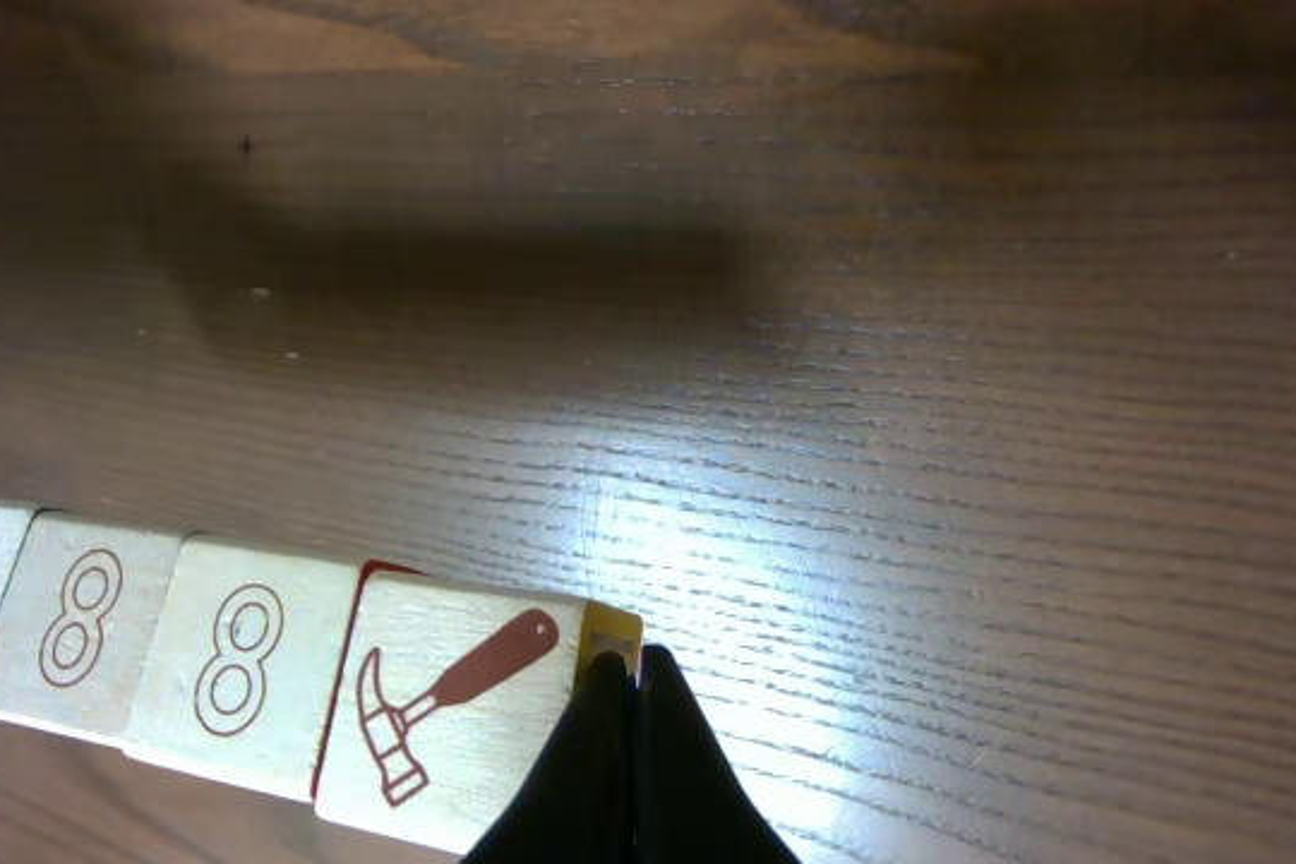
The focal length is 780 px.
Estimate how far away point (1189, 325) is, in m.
0.14
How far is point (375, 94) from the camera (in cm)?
17.3
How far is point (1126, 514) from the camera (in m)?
0.15
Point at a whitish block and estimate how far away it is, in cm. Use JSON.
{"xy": [56, 682], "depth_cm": 11.6}
